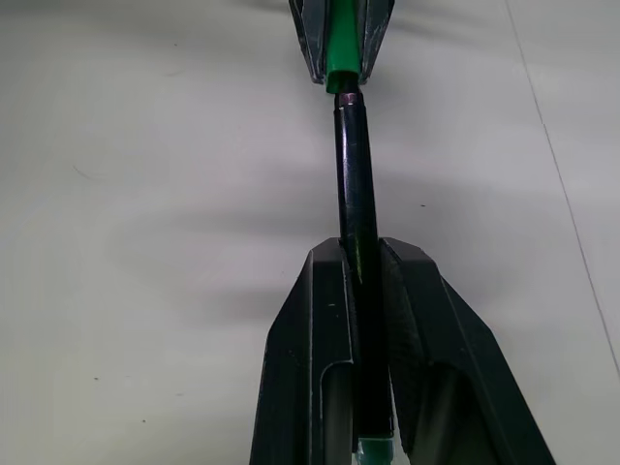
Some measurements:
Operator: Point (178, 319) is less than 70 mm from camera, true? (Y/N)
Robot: N
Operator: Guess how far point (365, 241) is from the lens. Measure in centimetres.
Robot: It's 9.1 cm away.
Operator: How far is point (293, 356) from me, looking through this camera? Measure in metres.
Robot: 0.061 m.
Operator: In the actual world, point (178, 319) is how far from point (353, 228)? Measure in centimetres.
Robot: I'd say 9.9 cm.
